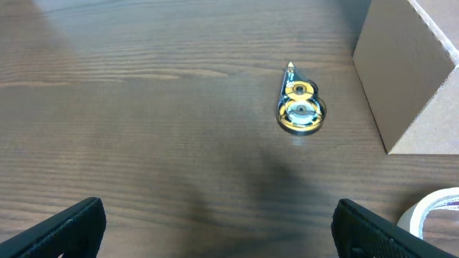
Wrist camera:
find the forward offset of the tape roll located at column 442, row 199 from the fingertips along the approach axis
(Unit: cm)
Roughly 5.8 cm ahead of the tips.

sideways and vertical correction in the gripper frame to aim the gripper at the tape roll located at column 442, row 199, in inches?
Shift 6.1 in to the right and 1.9 in down.

